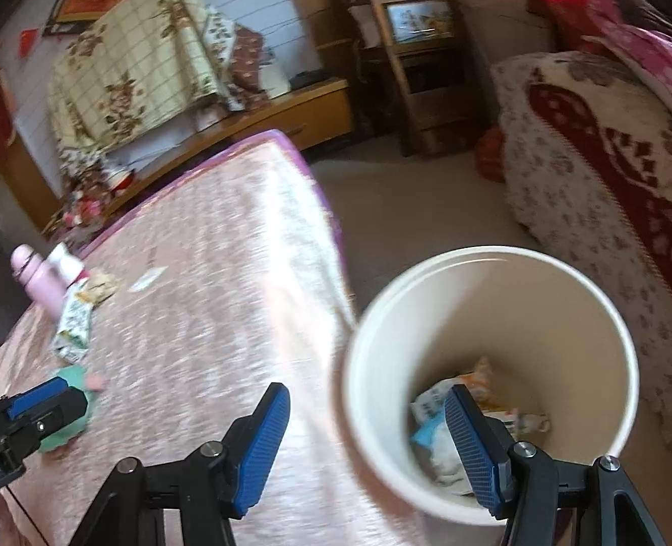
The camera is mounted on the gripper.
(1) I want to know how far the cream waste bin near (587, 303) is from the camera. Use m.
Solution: Somewhere near 0.23 metres.
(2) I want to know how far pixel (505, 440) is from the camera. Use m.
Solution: Somewhere near 0.07 metres.
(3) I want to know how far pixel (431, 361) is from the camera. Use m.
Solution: Somewhere near 0.40 metres.
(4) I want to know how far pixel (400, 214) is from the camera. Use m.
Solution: Somewhere near 1.01 metres.
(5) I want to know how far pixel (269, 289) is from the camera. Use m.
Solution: Somewhere near 0.24 metres.
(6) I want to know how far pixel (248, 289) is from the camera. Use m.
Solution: Somewhere near 0.25 metres.
